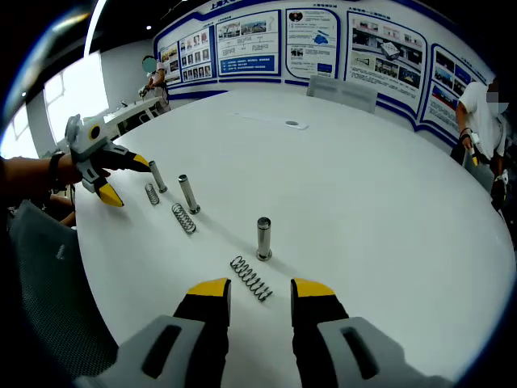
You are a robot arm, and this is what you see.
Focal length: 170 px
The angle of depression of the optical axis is 43 deg.
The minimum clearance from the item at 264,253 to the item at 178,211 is 8 centimeters.
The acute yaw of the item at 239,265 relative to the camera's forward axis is 37 deg.
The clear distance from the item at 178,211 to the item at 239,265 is 6 centimeters.
